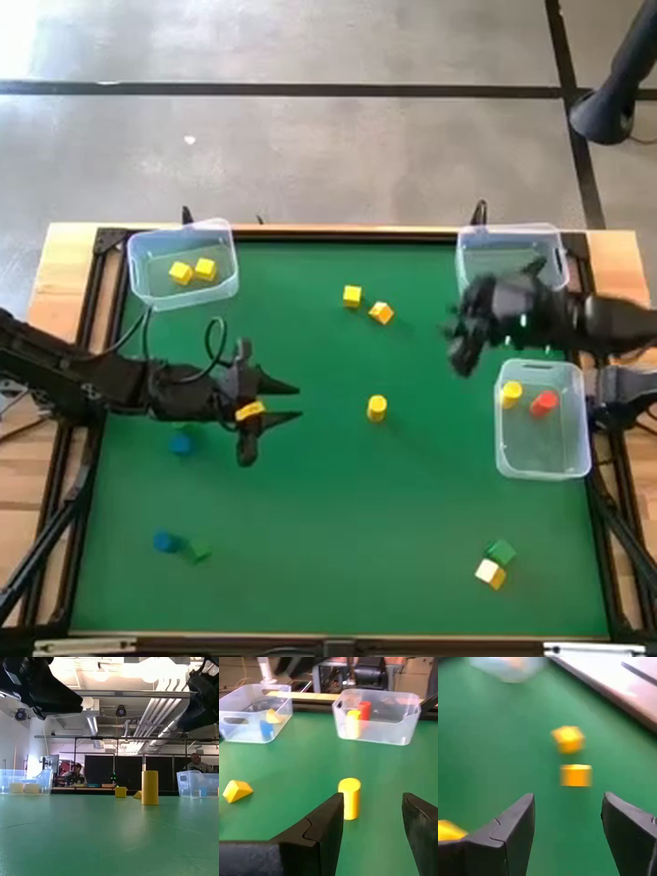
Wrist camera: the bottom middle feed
Along where the gripper points, the separation between its tips and the yellow cylinder at pixel x=350, y=798 is 143 millimetres.
To be in line with the yellow cylinder at pixel x=350, y=798, the fingertips should slide 20 millimetres to the left.
